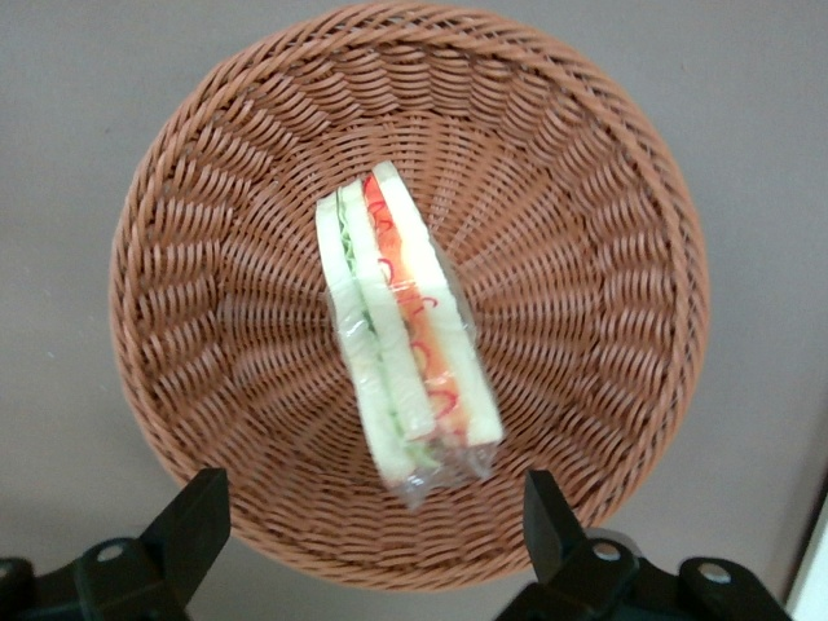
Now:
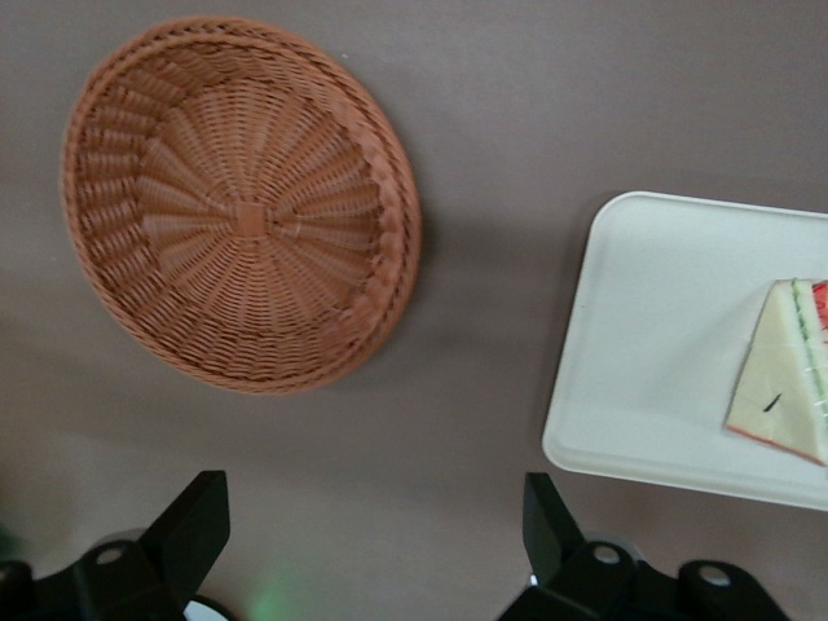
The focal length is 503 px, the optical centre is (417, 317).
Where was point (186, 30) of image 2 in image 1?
[385, 23]
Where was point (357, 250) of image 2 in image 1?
[558, 367]
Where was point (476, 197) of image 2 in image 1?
[727, 300]
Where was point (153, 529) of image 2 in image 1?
on the gripper
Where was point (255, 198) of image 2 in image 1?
hidden
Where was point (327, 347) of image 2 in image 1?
[506, 515]
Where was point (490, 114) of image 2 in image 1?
[763, 190]
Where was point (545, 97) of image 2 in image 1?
out of view
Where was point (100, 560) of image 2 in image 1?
on the gripper
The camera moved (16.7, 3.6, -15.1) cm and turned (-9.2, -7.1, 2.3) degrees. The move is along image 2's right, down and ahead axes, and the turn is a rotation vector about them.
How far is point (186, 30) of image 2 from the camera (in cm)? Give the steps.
In image 1: (385, 23)
Lens distortion: small
Corrected for the turn = (385, 23) rotated by (9.2, 7.1, -2.3) degrees = (433, -97)
Parallax in x = 433 - 186 = 247 px
Pixels from centre = 433 - 417 = 16 px
Depth = (focal length × move right - pixels from centre × move ahead) / parallax = (503 × 16.7 - 16 × (-15.1)) / 247 = (8400.1 - (-241.6)) / 247 = 8641.7 / 247 = 35.0 cm
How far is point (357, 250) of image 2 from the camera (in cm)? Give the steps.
In image 1: (558, 367)
Lens distortion: small
Corrected for the turn = (558, 367) rotated by (9.2, 7.1, -2.3) degrees = (628, 279)
Parallax in x = 628 - 357 = 271 px
Pixels from centre = 628 - 417 = 211 px
Depth = (focal length × move right - pixels from centre × move ahead) / parallax = (503 × 16.7 - 211 × (-15.1)) / 271 = (8400.1 - (-3186.1)) / 271 = 11586.2 / 271 = 42.8 cm
